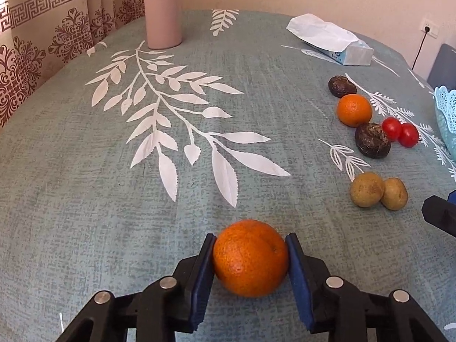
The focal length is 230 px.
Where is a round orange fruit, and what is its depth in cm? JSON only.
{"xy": [250, 258], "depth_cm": 9.4}
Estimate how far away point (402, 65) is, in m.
0.435
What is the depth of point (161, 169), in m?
0.164
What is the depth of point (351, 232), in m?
0.145
